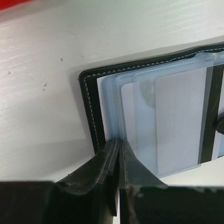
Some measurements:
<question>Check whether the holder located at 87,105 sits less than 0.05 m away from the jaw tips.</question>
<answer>Yep</answer>
